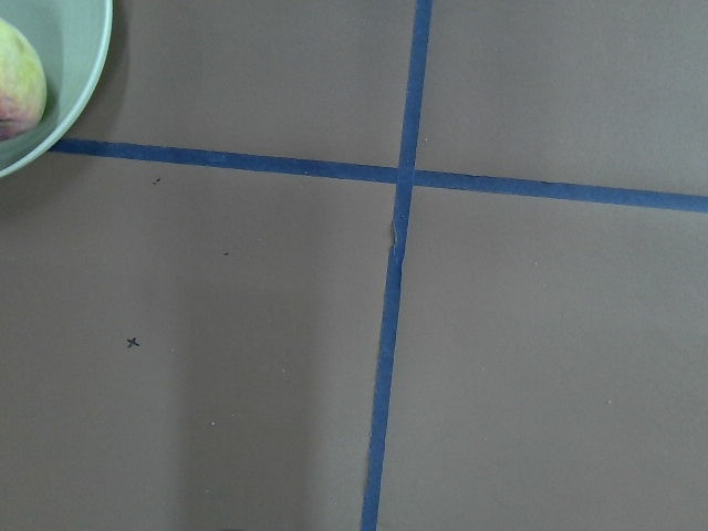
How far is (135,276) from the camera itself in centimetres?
34.3

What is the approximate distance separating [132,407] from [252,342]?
9.4 centimetres

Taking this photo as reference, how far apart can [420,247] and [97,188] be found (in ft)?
0.721

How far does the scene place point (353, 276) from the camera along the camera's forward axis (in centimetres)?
33.9

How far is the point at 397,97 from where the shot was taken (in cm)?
33.5

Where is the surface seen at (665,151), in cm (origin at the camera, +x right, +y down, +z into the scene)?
(20.3, -7.3, 33.2)

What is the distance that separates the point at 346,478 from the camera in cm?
34.3

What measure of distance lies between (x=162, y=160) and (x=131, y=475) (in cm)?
21.4

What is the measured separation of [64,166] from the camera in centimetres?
34.2

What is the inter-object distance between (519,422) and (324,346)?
13.9 centimetres

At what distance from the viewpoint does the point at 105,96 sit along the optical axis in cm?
34.0

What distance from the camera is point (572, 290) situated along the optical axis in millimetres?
335

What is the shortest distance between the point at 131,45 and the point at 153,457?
0.277 metres

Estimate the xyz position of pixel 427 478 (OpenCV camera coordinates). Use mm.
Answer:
(49, 144, 341)

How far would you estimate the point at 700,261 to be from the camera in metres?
0.333

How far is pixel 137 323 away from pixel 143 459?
9.3 centimetres

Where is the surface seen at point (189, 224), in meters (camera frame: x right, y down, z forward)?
(-0.110, -0.026, 0.341)

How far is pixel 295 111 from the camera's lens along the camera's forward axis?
33.7 centimetres
